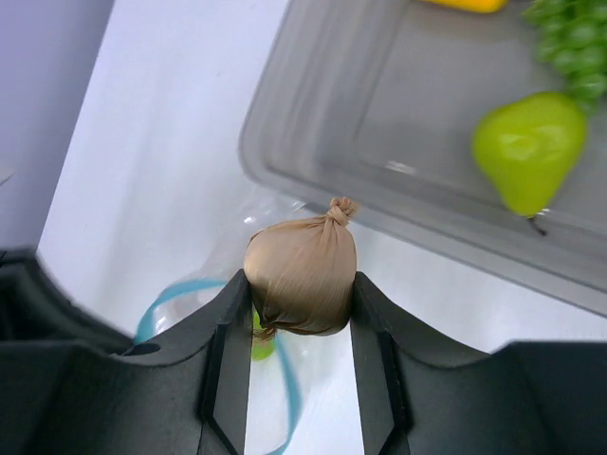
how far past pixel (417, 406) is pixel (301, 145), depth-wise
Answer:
approximately 347 millimeters
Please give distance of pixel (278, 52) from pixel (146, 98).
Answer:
approximately 270 millimeters
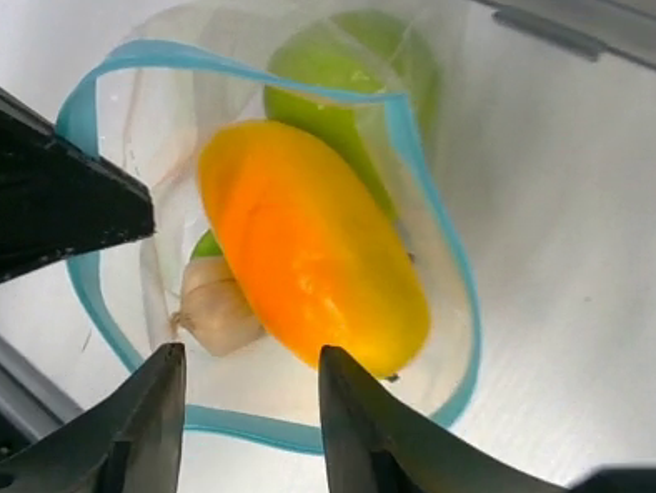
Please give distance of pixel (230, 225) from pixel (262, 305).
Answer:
approximately 32 millimeters
